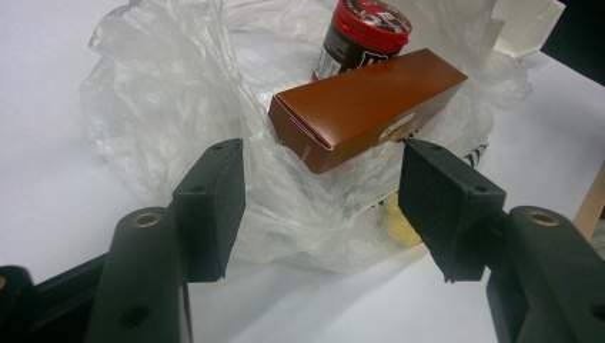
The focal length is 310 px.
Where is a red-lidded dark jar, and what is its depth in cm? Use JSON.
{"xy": [370, 27], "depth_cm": 23.2}
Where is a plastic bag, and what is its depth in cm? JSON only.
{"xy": [203, 56], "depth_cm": 12.3}
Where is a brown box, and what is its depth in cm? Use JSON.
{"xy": [360, 109], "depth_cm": 19.0}
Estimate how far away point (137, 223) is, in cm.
7.1
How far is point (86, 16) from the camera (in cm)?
26.7
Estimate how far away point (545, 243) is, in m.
0.065
